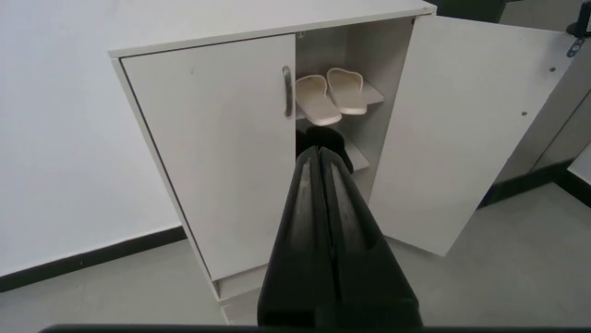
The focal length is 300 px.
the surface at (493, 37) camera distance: 466 mm
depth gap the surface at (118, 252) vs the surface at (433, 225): 189 mm
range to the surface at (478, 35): 473 mm
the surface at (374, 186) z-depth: 762 mm
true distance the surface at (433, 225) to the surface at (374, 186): 180 mm
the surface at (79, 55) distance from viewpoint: 589 mm
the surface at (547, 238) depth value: 1072 mm
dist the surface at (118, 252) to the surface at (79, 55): 620 mm
